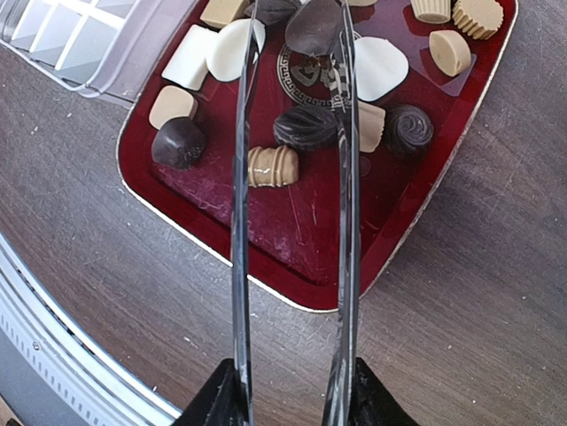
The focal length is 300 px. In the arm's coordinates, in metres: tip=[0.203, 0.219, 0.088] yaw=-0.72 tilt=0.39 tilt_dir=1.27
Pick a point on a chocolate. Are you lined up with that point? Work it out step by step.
Chocolate: at (178, 146)
Where the gripper would land: (310, 310)
Error right in the picture ≈ -0.063 m
Error up in the picture ≈ 0.084 m
Picture right, in the arm's axes = (cos(yaw), sin(yaw)) = (cos(-0.72), sin(-0.72)) = (0.752, -0.659)
Picture up, in the arm's axes = (-sin(yaw), cos(yaw)) = (0.659, 0.752)
Move = error right × picture right + error up × picture up = -0.063 × (0.752, -0.659) + 0.084 × (0.659, 0.752) = (0.008, 0.105) m
Target = tip + move = (0.203, 0.219) + (0.008, 0.105) = (0.211, 0.324) m
Distance to move = √(0.008² + 0.105²) = 0.105 m
Lined up (within 0.02 m)? 0.105 ≥ 0.02, so no
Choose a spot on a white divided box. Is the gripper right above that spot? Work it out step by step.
White divided box: at (69, 26)
Where the gripper would land: (310, 310)
Error right in the picture ≈ -0.159 m
Error up in the picture ≈ 0.183 m
Picture right, in the arm's axes = (cos(yaw), sin(yaw)) = (cos(-0.72), sin(-0.72)) = (0.752, -0.659)
Picture up, in the arm's axes = (-sin(yaw), cos(yaw)) = (0.659, 0.752)
Move = error right × picture right + error up × picture up = -0.159 × (0.752, -0.659) + 0.183 × (0.659, 0.752) = (0.001, 0.242) m
Target = tip + move = (0.203, 0.219) + (0.001, 0.242) = (0.204, 0.461) m
Distance to move = √(0.001² + 0.242²) = 0.242 m
Lined up (within 0.02 m)? 0.242 ≥ 0.02, so no
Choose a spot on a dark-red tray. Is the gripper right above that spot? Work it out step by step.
Dark-red tray: at (294, 219)
Where the gripper would land: (310, 310)
Error right in the picture ≈ -0.010 m
Error up in the picture ≈ 0.045 m
Picture right, in the arm's axes = (cos(yaw), sin(yaw)) = (cos(-0.72), sin(-0.72)) = (0.752, -0.659)
Picture up, in the arm's axes = (-sin(yaw), cos(yaw)) = (0.659, 0.752)
Move = error right × picture right + error up × picture up = -0.010 × (0.752, -0.659) + 0.045 × (0.659, 0.752) = (0.022, 0.040) m
Target = tip + move = (0.203, 0.219) + (0.022, 0.040) = (0.225, 0.259) m
Distance to move = √(0.022² + 0.040²) = 0.046 m
Lined up (within 0.02 m)? 0.046 ≥ 0.02, so no
